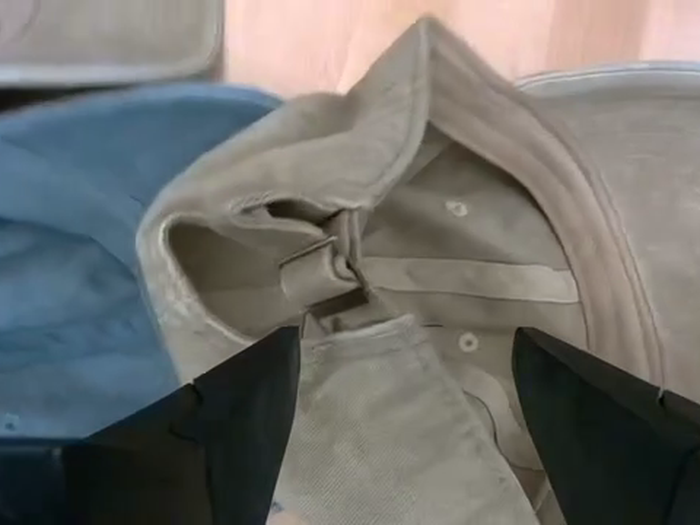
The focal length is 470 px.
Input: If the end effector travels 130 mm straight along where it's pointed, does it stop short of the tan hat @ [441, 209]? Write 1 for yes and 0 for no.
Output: 0
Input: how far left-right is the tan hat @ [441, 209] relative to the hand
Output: 2.8 cm to the right
